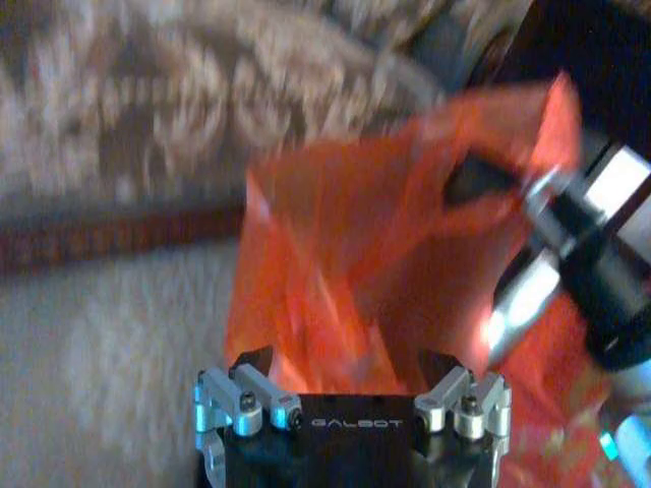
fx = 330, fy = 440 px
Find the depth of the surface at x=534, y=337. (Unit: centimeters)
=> 54.8 centimeters
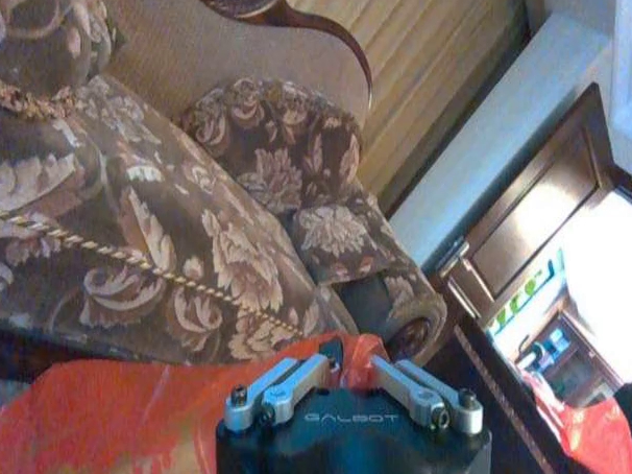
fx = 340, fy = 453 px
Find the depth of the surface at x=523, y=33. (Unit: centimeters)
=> 307.1 centimeters
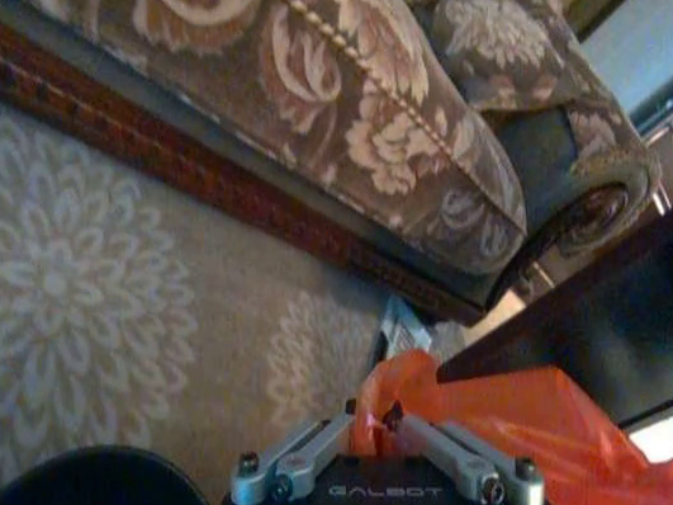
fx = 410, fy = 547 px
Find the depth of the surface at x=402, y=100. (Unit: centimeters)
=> 68.6 centimeters
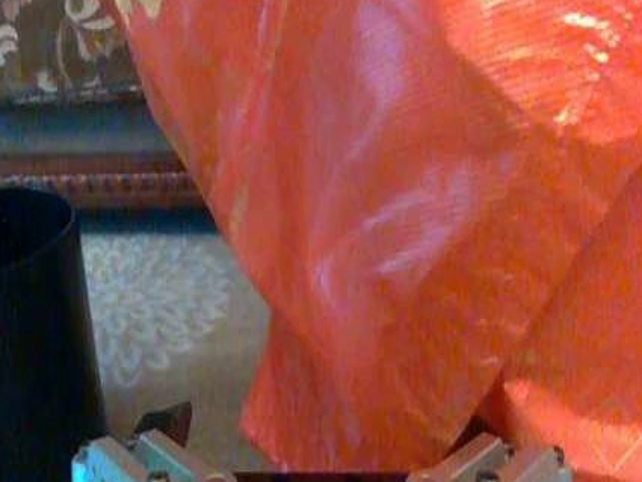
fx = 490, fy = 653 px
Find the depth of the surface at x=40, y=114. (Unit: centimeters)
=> 94.6 centimeters
